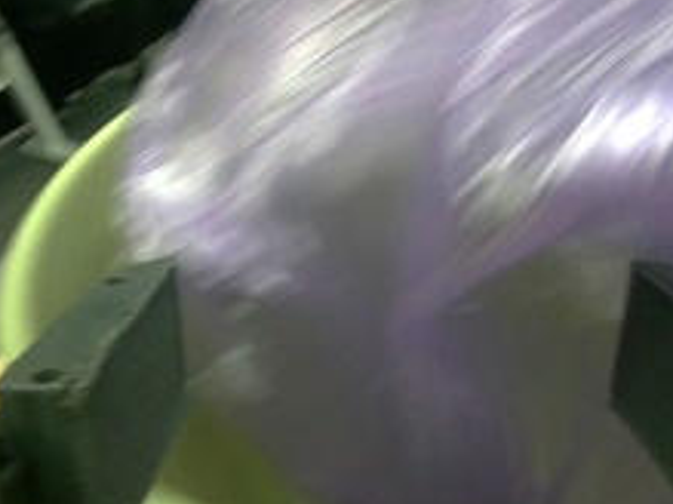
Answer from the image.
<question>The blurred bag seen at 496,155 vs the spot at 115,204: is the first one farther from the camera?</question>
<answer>No</answer>
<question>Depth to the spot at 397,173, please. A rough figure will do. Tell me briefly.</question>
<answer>Depth: 115 millimetres.</answer>
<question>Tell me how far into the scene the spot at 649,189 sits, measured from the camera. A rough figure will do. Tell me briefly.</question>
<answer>91 millimetres, roughly.</answer>
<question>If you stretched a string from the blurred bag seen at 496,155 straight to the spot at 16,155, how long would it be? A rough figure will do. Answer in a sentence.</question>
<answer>They're about 2274 millimetres apart.</answer>
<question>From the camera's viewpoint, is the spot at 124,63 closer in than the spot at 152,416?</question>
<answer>No</answer>
